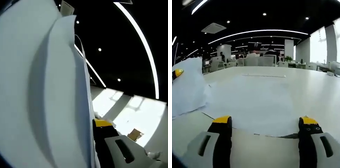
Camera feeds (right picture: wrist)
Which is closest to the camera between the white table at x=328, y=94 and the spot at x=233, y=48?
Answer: the white table at x=328, y=94
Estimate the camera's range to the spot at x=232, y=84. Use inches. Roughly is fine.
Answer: 13 inches
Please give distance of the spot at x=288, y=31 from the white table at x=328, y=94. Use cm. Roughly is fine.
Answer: 465 centimetres
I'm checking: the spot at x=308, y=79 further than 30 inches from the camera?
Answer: no
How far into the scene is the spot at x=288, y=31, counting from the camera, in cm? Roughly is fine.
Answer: 323 centimetres
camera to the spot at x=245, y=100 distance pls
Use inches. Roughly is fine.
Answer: 7 inches
